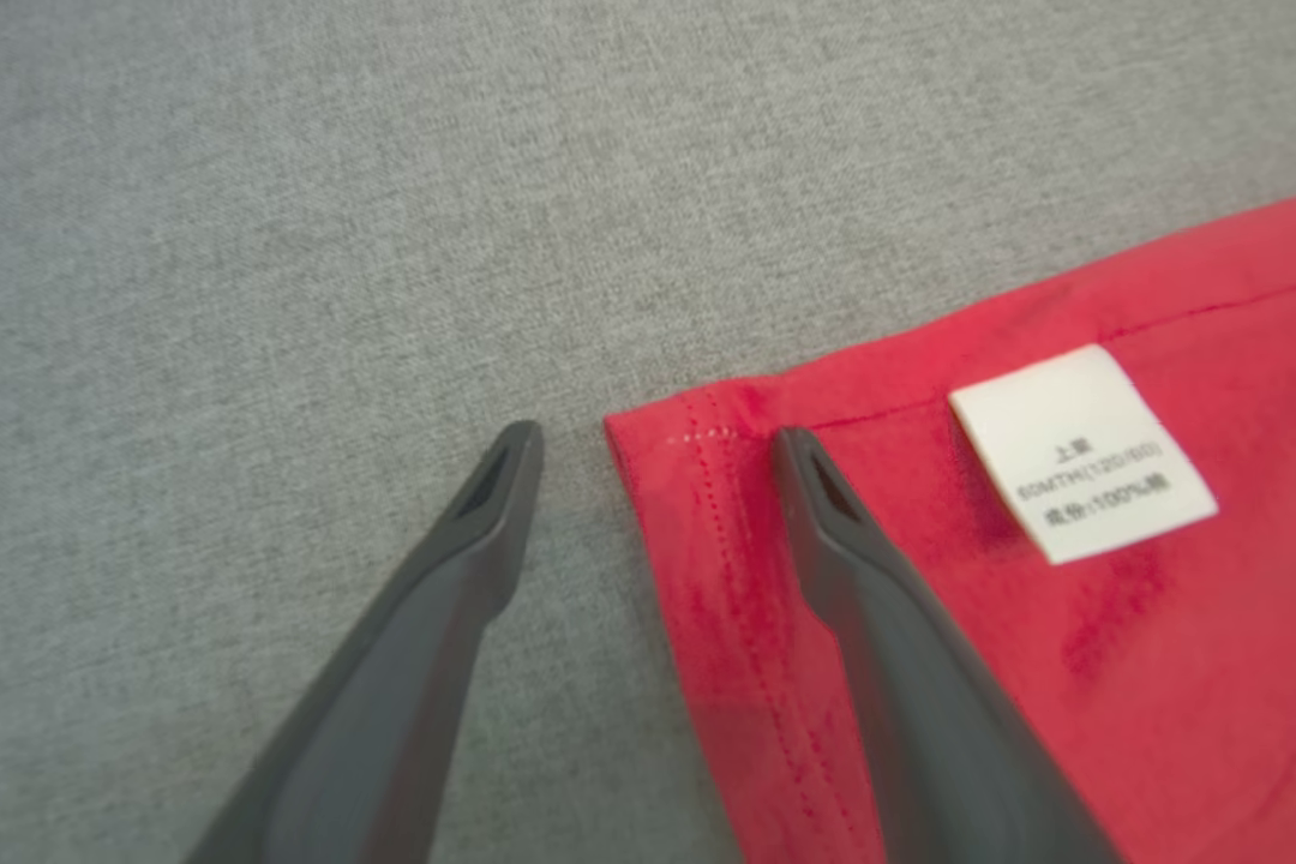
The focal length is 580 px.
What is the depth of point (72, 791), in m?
0.09
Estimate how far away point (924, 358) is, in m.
0.11
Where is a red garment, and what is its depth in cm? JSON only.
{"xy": [1198, 652], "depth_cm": 9.8}
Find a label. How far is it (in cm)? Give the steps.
Pixel: (1102, 487)
Edges: (1032, 365), (1132, 541)
Apparent size = sqrt((1132 - 1032)^2 + (541 - 365)^2) = 202 px
Real size ≈ 3.3 cm
Distance from the camera = focal length * real size / apparent size = 580 * 3.3 / 202 = 9.5 cm
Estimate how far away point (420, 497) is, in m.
0.10
